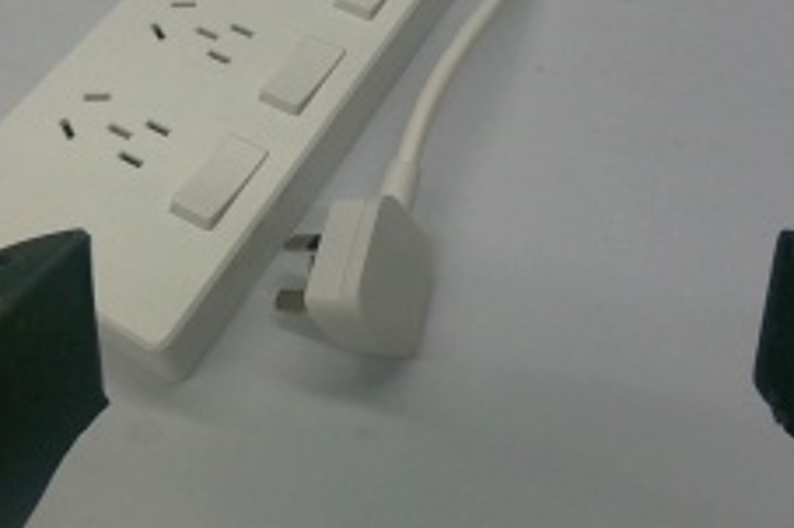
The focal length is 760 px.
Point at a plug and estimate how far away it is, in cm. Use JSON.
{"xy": [365, 295], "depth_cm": 18.4}
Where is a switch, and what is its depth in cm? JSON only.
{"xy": [204, 197], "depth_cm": 20.6}
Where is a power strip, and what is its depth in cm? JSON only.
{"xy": [169, 148], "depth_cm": 21.7}
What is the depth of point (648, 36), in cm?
27.1
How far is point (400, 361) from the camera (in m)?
0.210
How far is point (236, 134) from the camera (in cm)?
21.9
